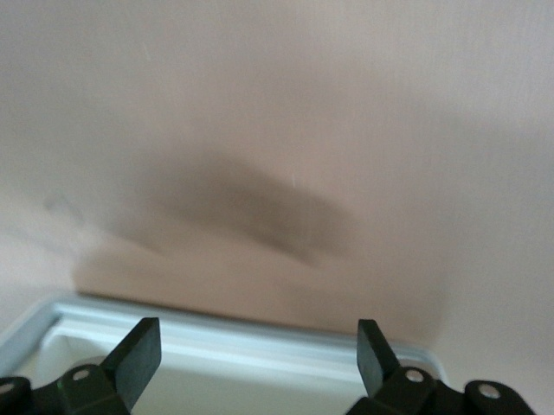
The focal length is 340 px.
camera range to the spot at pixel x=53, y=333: 8.9 inches
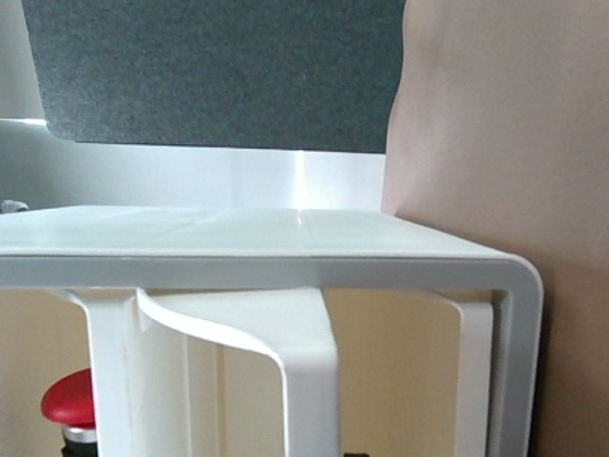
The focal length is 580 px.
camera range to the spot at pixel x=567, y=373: 7.4 inches
